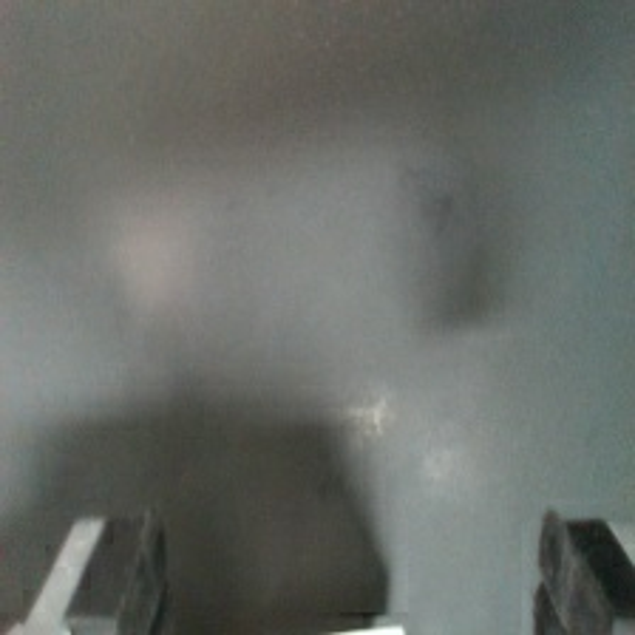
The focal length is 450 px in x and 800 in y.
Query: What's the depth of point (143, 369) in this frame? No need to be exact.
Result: 10 cm.
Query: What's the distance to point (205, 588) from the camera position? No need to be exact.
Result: The camera is 11 cm from point (205, 588).
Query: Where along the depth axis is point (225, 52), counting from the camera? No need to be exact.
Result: It's about 8 cm away.
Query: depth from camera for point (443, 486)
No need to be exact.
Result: It's about 11 cm away.
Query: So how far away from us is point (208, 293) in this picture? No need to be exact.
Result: Maybe 9 cm.
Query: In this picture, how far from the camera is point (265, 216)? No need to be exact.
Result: I'd estimate 9 cm.
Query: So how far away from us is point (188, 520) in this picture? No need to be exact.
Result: The camera is 10 cm from point (188, 520).
